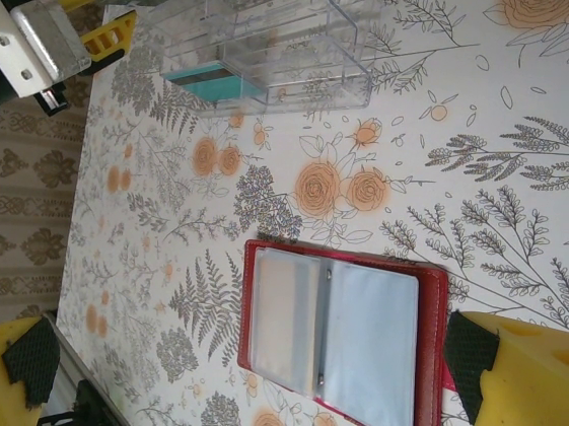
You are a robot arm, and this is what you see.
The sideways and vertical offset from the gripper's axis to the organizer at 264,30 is 0.6 in to the right and 1.8 in up.
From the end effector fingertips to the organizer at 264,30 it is 12.2 in.
